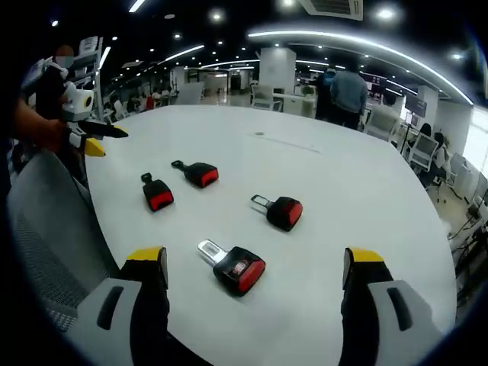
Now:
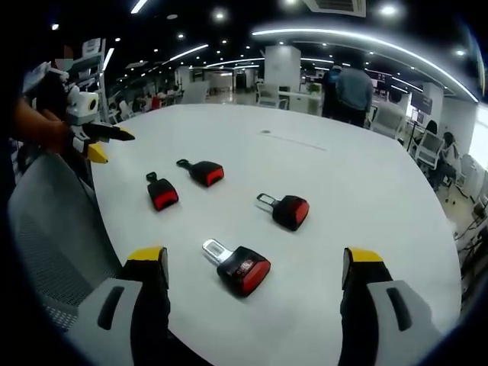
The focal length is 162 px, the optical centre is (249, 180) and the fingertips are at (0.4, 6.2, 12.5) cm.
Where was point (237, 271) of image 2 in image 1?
[233, 271]
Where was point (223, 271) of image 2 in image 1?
[218, 271]
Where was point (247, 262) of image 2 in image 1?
[242, 262]
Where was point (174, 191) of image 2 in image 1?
[169, 191]
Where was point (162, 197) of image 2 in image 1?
[158, 198]
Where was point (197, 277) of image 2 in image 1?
[194, 278]
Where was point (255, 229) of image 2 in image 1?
[249, 229]
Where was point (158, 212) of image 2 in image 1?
[154, 213]
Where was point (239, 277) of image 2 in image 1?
[234, 276]
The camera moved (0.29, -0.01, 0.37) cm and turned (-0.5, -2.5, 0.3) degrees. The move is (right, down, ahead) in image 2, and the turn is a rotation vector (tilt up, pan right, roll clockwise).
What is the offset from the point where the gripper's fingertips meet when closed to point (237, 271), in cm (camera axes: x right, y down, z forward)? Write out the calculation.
In image 1: (233, 271)
Lens distortion: too large to triangulate
Depth ≈ 16.0 cm
Right of the camera ≈ -1.3 cm
Down from the camera ≈ 10.2 cm
Offset = (right, down, depth) − fingertips = (-1.3, 10.2, 16.0) − (0.4, 6.2, 12.5) = (-1.7, 4.0, 3.5) cm
If I closed now, would that point be between the fingertips? no
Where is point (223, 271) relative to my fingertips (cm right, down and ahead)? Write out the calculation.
In image 1: (218, 271)
Lens distortion: too large to triangulate
Depth ≈ 16.4 cm
Right of the camera ≈ -3.0 cm
Down from the camera ≈ 10.4 cm
Offset = (right, down, depth) − fingertips = (-3.0, 10.4, 16.4) − (0.4, 6.2, 12.5) = (-3.4, 4.2, 3.9) cm
If I closed now, would that point be between the fingertips? no
